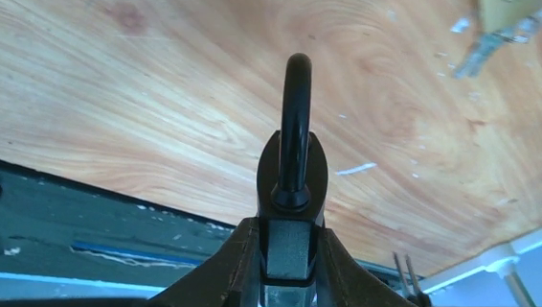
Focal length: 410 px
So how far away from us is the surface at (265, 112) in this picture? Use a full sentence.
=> From the viewpoint of this photo, the surface at (265, 112) is 25.0 centimeters away.
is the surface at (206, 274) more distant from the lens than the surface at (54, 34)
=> No
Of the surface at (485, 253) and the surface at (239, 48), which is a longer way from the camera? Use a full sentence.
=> Checking the surface at (485, 253) against the surface at (239, 48), the farther from the camera turns out to be the surface at (485, 253).
